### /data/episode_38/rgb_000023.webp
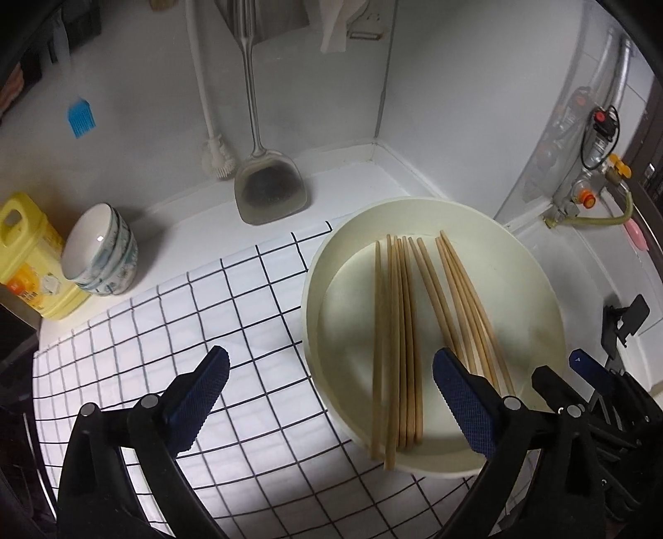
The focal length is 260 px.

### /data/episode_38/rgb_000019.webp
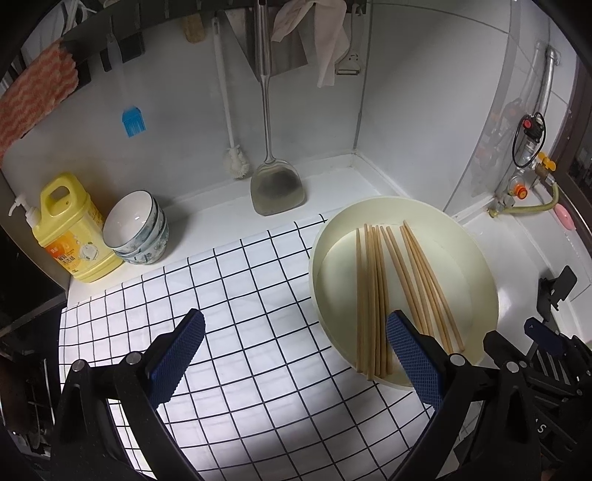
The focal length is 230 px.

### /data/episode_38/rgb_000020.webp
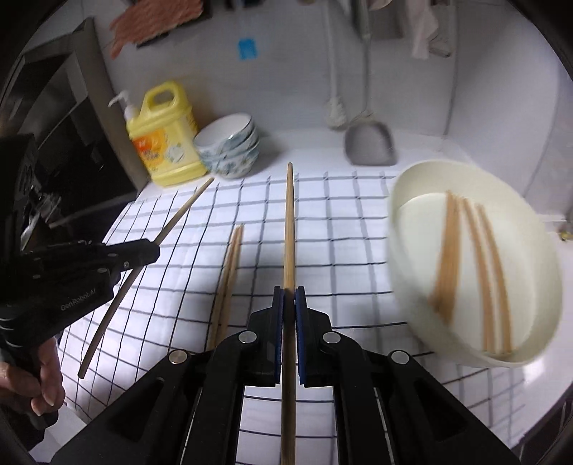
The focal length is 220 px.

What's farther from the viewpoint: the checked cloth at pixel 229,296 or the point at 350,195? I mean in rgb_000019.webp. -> It would be the point at 350,195.
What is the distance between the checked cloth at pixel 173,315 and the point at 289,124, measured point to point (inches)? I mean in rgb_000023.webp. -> Roughly 12 inches in a straight line.
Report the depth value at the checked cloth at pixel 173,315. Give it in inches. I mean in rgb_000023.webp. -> It's about 10 inches away.
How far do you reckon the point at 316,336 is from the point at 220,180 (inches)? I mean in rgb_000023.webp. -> ~11 inches
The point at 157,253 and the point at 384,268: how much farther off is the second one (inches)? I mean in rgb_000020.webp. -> The gap is 3 inches.
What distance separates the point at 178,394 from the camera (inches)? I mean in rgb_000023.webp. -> Somewhere near 3 inches.
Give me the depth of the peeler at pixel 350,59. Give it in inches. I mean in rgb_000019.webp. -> It's 10 inches away.
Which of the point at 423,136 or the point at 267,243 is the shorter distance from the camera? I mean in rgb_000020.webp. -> The point at 267,243 sits closer.
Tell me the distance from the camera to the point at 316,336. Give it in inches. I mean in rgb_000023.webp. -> I'd say 9 inches.
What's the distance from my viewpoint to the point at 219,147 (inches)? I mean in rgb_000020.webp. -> Close to 13 inches.
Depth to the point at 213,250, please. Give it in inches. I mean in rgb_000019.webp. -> Its depth is about 14 inches.
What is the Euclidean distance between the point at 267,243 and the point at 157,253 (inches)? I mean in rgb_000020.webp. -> Approximately 6 inches.
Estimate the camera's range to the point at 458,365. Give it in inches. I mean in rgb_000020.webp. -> Maybe 6 inches.
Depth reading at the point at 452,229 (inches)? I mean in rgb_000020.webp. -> That's 9 inches.
